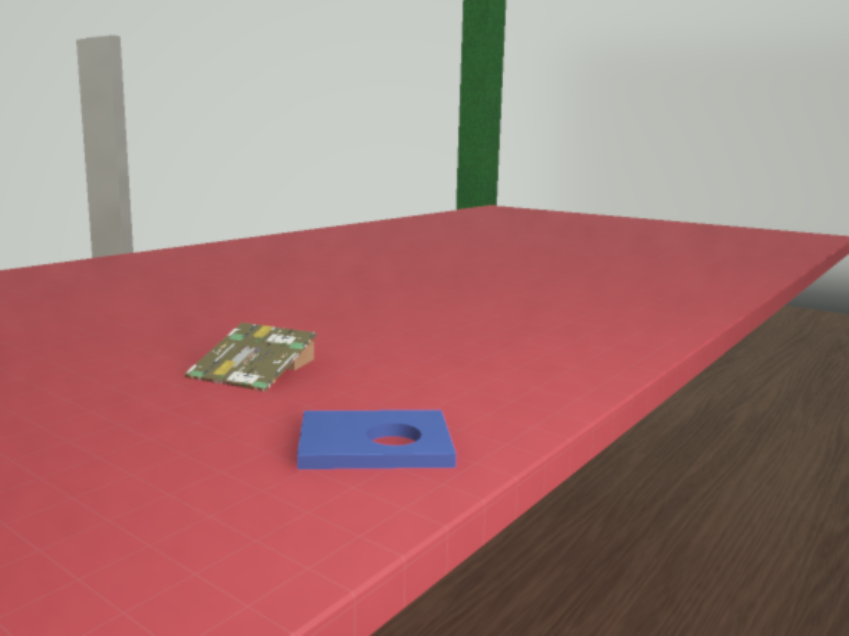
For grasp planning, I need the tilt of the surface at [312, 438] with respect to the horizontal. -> 0 degrees.
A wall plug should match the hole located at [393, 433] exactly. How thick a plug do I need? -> 1.4 inches.
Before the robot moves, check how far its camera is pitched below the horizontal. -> 14 degrees.
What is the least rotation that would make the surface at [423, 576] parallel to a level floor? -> 90 degrees.
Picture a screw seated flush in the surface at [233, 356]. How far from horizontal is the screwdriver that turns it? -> 74 degrees.
